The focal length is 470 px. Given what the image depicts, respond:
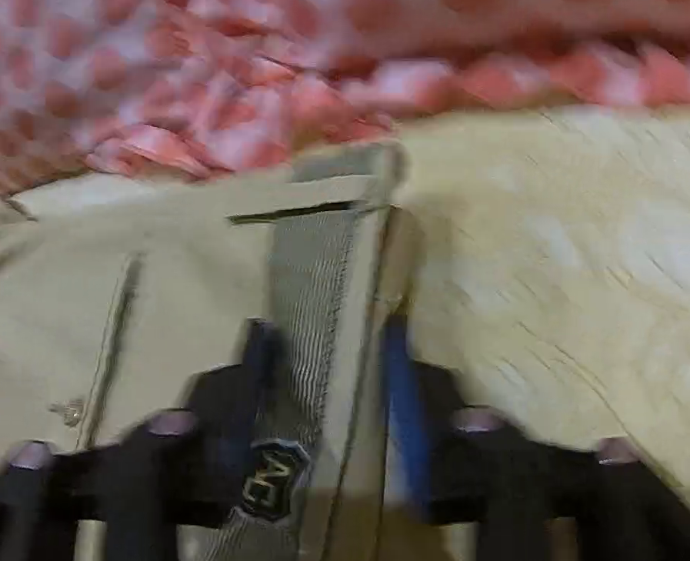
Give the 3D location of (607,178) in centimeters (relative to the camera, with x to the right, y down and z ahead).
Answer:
(9.2, -3.2, 14.4)

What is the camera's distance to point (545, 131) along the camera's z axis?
0.538 ft

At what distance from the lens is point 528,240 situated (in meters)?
0.146

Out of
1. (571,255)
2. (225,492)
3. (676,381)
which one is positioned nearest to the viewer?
(225,492)

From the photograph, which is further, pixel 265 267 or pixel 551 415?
pixel 265 267

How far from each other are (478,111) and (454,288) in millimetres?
82

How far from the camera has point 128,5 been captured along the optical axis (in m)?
0.229

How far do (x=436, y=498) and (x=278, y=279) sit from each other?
0.084 m

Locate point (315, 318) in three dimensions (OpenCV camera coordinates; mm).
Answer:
(-8, 10, 130)

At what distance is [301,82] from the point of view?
221 millimetres

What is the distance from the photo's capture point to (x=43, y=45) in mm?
237

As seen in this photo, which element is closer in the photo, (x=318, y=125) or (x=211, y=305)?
(x=211, y=305)

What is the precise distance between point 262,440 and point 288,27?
0.203 metres

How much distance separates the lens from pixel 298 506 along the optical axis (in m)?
0.110

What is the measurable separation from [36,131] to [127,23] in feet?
0.381

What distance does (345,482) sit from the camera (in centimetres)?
11.0

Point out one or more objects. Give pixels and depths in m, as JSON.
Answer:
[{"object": "striped waistband", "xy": [314, 281], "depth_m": 0.135}]

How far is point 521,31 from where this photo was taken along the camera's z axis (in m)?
0.172
